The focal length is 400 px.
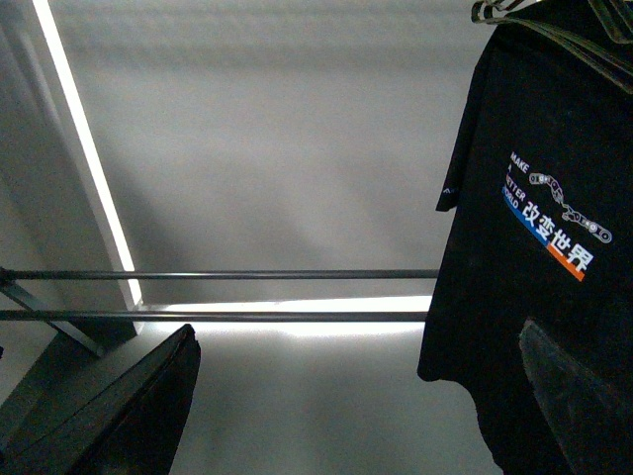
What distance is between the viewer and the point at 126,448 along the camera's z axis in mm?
69

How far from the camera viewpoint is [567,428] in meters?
0.083

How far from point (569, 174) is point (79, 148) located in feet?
4.727

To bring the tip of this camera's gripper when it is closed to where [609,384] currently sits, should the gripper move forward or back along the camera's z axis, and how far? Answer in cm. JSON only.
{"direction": "back", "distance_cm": 2.7}

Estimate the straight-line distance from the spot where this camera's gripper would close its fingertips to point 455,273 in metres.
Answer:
0.728

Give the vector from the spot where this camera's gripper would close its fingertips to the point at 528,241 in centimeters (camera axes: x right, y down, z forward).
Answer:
(30.9, -2.3, 48.6)

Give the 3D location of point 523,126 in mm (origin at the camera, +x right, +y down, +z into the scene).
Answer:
(298, -167, 563)

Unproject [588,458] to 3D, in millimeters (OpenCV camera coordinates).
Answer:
(54, 43, 78)

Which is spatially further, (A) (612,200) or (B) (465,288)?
(B) (465,288)

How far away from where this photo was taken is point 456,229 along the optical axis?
74.1 centimetres

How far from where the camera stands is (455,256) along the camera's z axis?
2.506 feet

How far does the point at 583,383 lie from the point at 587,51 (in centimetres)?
39.9

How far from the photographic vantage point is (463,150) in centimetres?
67.8

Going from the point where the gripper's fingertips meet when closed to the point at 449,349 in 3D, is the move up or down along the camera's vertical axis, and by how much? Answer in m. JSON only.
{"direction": "down", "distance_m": 0.215}

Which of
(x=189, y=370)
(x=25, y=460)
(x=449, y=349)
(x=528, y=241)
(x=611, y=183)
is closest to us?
(x=25, y=460)

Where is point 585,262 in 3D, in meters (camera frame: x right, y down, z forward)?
(0.330, 0.025, 0.480)

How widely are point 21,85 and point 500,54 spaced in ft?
4.502

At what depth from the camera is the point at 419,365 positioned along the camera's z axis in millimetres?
967

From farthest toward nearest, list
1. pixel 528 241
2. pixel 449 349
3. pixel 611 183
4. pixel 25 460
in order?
1. pixel 449 349
2. pixel 528 241
3. pixel 611 183
4. pixel 25 460

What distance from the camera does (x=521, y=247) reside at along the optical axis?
60.4 centimetres

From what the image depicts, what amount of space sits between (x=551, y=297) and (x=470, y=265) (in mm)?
198

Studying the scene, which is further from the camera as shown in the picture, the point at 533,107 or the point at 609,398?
the point at 533,107

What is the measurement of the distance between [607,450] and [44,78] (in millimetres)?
1549

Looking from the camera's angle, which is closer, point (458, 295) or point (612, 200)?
point (612, 200)

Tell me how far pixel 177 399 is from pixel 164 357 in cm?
1.1

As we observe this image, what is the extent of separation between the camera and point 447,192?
2.361 ft

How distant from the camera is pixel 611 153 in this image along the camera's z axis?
16.49 inches
